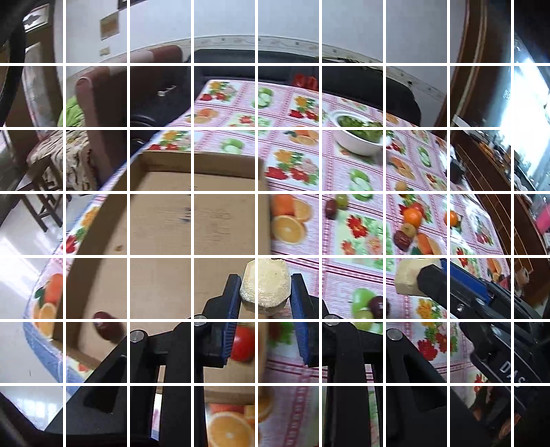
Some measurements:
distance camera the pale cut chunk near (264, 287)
Approx. 111 millimetres
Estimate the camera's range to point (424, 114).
Approx. 1230 millimetres
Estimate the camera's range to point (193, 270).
Approx. 214 millimetres
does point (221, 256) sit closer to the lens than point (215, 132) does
Yes
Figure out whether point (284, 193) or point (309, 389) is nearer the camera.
Point (309, 389)
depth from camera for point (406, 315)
Approx. 203 millimetres
